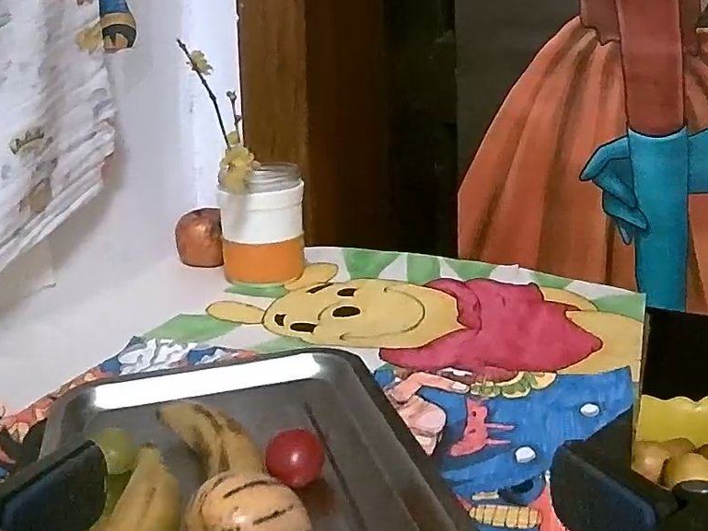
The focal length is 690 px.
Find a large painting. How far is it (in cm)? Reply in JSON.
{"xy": [690, 15], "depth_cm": 67.0}
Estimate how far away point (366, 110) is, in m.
0.830
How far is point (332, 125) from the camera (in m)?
0.759
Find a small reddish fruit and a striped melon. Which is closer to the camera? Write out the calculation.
Small reddish fruit: at (199, 237), depth ≈ 70.1 cm
Striped melon: at (249, 525), depth ≈ 25.9 cm
Compare the depths: 25.9 < 70.1
Closer: striped melon
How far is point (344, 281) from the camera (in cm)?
65.2
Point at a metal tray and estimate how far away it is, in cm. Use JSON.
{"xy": [395, 456], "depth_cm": 35.7}
